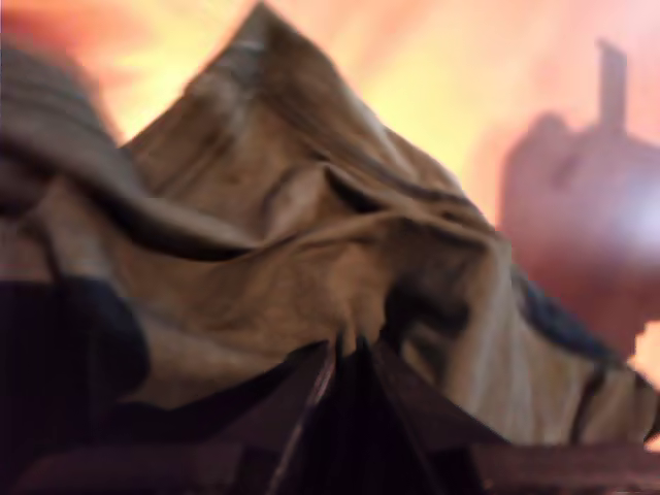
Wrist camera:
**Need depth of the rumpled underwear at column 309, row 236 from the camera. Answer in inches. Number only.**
5.2

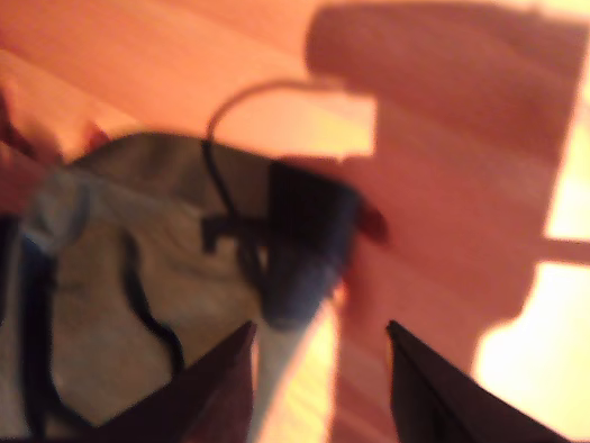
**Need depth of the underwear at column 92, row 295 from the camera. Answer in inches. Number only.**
10.9

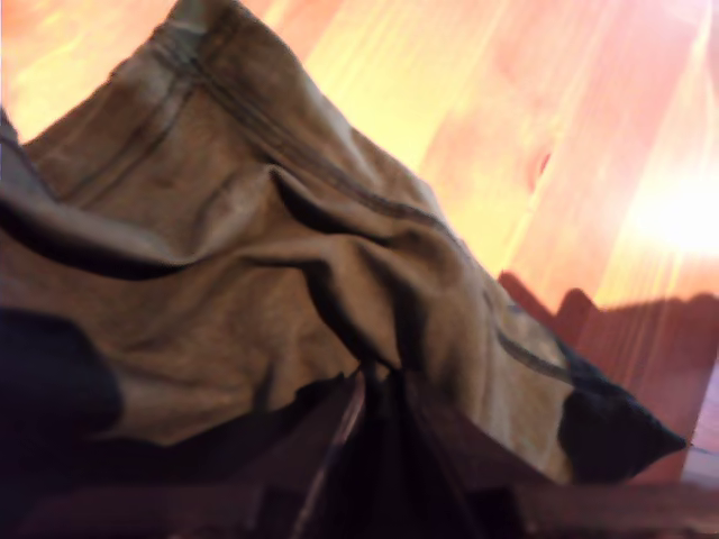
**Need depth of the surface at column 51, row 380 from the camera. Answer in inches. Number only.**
4.2

